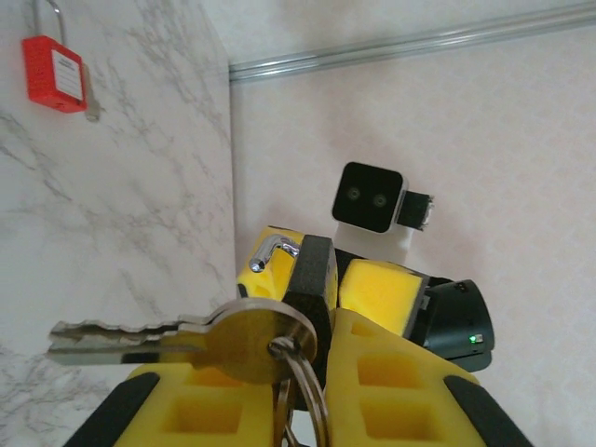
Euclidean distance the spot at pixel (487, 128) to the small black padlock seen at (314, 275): 83.6 cm
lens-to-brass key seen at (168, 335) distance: 5.4 cm
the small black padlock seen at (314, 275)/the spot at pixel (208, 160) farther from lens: the spot at pixel (208, 160)
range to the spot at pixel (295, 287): 7.5 cm
